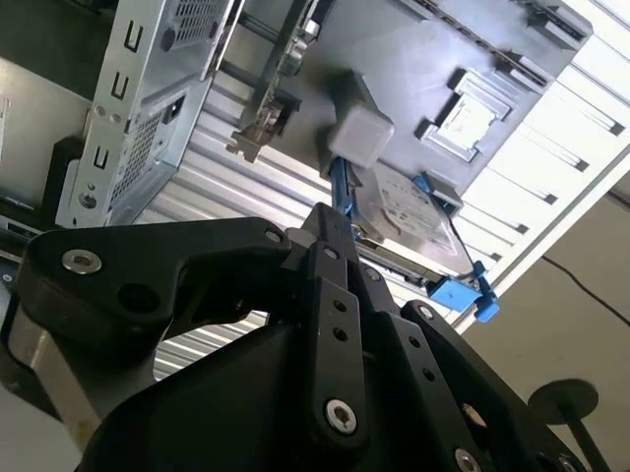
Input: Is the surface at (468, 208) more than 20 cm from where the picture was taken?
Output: Yep.
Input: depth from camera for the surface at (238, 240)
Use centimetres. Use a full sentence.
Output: Looking through the camera, the surface at (238, 240) is about 10 cm away.
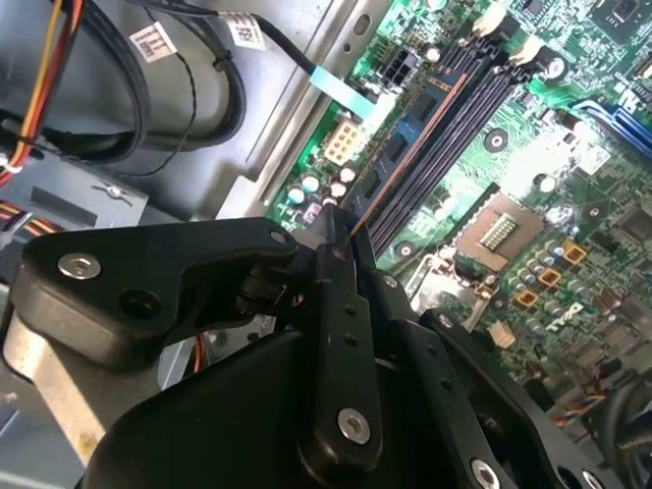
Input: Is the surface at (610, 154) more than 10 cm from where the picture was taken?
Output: Yep.
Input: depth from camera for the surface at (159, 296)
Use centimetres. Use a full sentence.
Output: Looking through the camera, the surface at (159, 296) is about 7 cm away.
